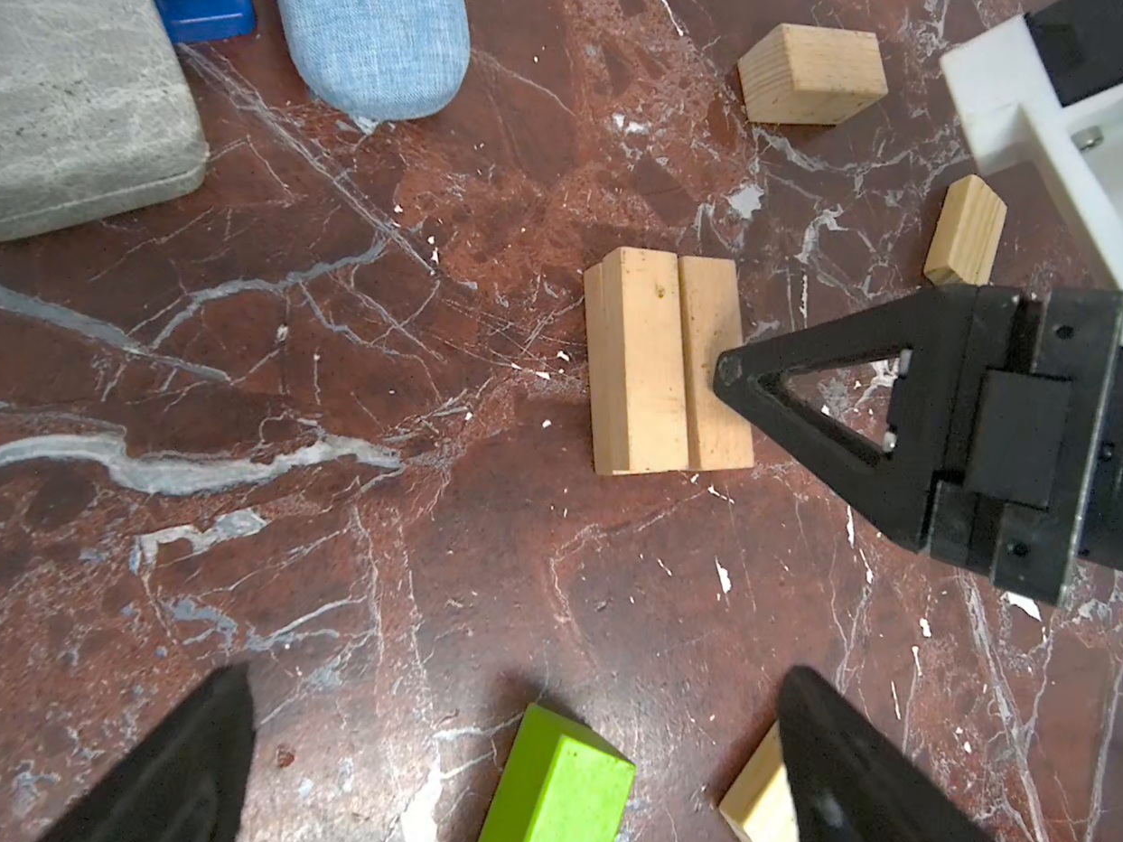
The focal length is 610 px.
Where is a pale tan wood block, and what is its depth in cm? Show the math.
Pixel: (721, 438)
Edge pixels: (709, 258), (722, 469)
Size in the image = sqrt((722 - 709)**2 + (469 - 258)**2) = 211 px
Actual size ~ 7.5 cm
Depth = focal length * actual size / size in the image = 610 * 7.5 / 211 = 21.7 cm
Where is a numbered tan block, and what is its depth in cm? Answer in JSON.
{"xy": [757, 807], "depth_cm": 22.6}
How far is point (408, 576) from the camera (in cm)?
20.6
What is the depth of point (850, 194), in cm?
31.1
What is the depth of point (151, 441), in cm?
18.4
